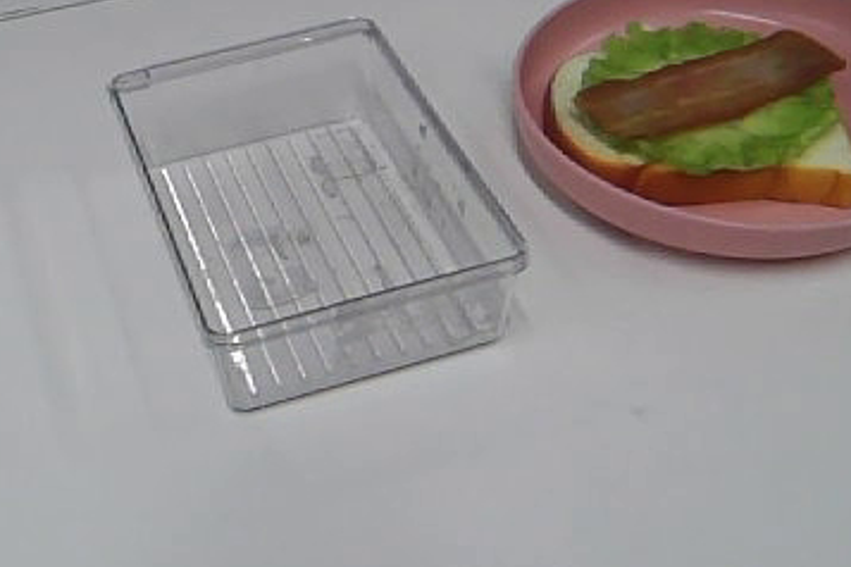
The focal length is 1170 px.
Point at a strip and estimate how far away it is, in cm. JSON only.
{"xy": [711, 89], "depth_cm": 54.8}
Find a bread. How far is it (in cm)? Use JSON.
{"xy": [825, 177], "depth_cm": 52.4}
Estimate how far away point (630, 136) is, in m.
0.532
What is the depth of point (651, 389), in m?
0.475
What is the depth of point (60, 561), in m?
0.435
